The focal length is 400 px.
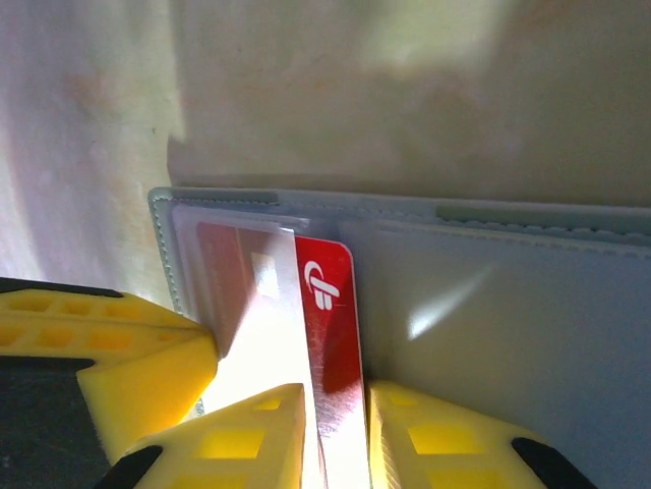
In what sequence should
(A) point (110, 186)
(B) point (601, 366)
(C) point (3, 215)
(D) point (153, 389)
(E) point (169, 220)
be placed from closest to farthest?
1. (B) point (601, 366)
2. (D) point (153, 389)
3. (E) point (169, 220)
4. (A) point (110, 186)
5. (C) point (3, 215)

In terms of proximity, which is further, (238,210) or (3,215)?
(3,215)

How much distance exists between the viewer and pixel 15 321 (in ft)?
0.33

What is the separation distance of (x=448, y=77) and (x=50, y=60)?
174 mm

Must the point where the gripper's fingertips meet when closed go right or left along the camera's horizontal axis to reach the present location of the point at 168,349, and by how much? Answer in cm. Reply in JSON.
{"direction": "left", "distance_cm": 4.4}

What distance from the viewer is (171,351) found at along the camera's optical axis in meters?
0.10

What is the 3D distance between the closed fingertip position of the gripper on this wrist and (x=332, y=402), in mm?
5

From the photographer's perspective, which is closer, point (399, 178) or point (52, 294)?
point (399, 178)

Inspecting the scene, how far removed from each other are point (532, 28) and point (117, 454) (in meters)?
0.12

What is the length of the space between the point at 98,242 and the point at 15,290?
0.264 feet

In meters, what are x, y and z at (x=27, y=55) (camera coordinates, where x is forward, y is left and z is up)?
(0.176, 0.135, 0.085)

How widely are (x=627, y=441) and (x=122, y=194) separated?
168 mm

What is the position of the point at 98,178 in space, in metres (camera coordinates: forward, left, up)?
(0.168, 0.098, 0.028)

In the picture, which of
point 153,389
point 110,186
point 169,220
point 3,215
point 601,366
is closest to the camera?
point 601,366

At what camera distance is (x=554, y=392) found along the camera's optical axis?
0.07m

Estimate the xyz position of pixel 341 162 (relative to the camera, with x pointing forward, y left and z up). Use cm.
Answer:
(8.4, -0.3, 1.7)

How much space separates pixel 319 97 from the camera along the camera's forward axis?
0.269 feet

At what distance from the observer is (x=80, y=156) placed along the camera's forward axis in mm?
173

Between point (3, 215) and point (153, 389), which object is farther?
point (3, 215)

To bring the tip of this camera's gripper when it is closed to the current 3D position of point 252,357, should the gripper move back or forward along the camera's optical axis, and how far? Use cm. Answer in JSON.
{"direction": "forward", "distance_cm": 2.8}

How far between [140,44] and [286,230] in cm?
7.7

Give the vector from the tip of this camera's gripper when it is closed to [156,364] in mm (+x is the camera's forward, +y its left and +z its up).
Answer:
(8, 46, 6)

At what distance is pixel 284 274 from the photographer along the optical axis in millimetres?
98

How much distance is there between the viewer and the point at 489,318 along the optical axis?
0.07 m

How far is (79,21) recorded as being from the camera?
137 mm

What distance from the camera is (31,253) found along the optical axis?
0.29 metres

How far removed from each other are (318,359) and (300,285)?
19 millimetres
